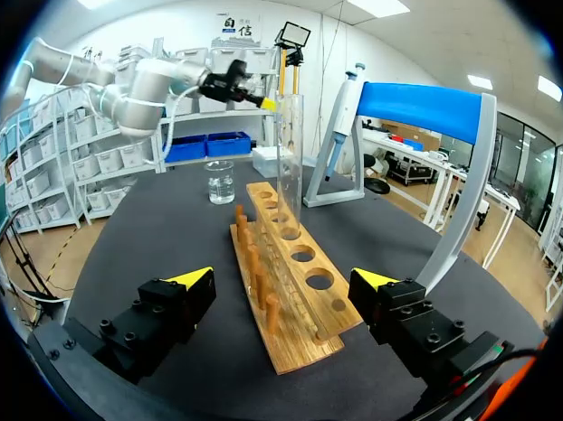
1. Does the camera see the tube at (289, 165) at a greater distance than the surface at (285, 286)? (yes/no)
No
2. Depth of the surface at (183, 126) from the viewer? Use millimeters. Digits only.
1884
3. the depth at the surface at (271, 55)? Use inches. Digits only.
53.8
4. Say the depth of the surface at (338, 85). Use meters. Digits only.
2.255
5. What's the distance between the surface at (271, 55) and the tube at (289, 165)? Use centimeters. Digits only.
189.0
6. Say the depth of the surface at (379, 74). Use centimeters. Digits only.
234.7
